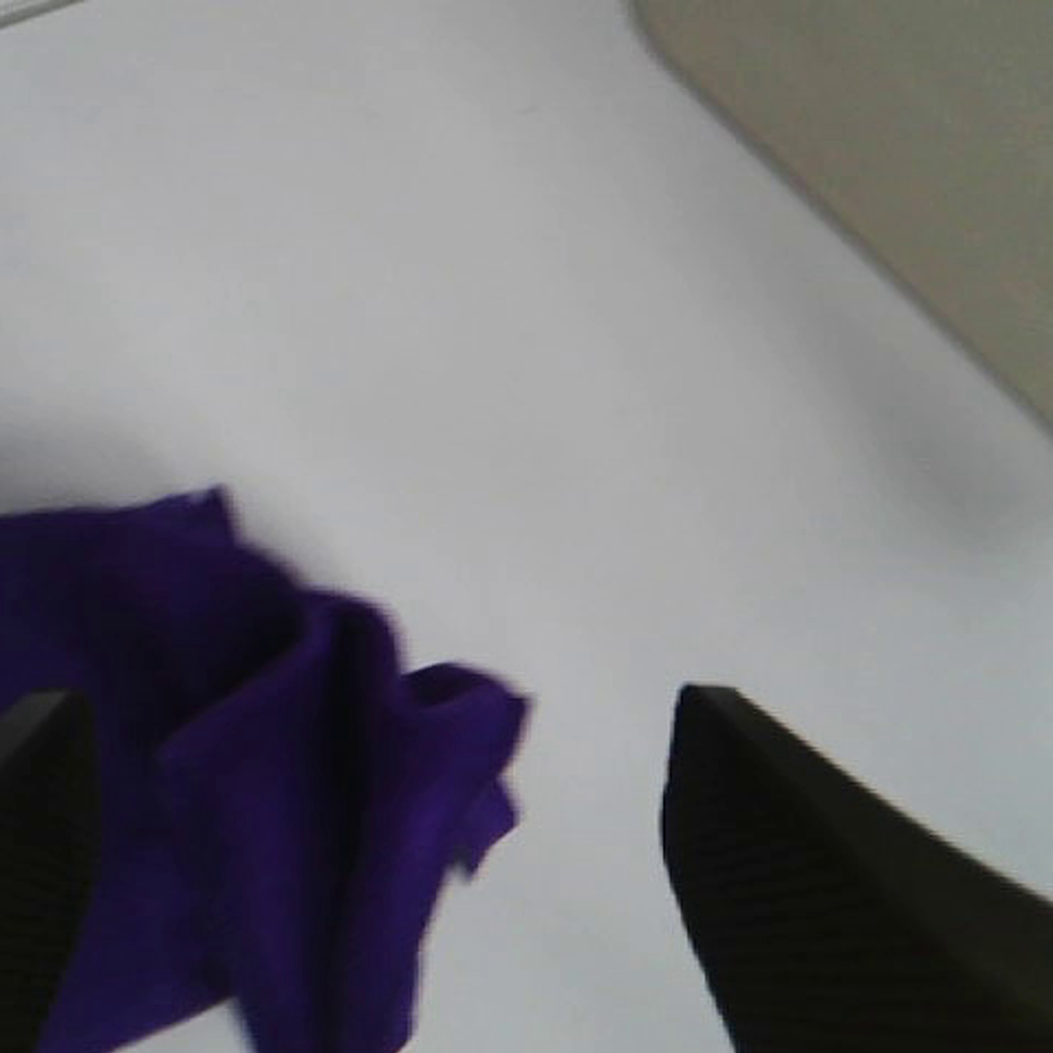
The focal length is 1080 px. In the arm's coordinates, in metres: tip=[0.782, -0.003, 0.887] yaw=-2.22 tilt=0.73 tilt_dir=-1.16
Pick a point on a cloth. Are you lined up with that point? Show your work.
Cloth: at (298, 791)
Where the gripper would land if lowered straight down: (93, 765)
Gap right in the picture ≈ 0.051 m
Gap up in the picture ≈ -0.006 m
Picture right, in the arm's axes = (cos(yaw), sin(yaw)) = (cos(-2.22), sin(-2.22)) = (-0.605, -0.797)
Picture up, in the arm's axes = (-sin(yaw), cos(yaw)) = (0.797, -0.605)
Move = gap right · picture right + gap up · picture up = 0.051 · (-0.605, -0.797) + (-0.006) · (0.797, -0.605) = (-0.036, -0.037) m
Goal = tip + move = (0.782, -0.003) + (-0.036, -0.037) = (0.746, -0.040) m
Distance to move = √((-0.036)² + (-0.037)²) = 0.052 m
Lined up (within 0.02 m)? 0.052 ≥ 0.02, so no
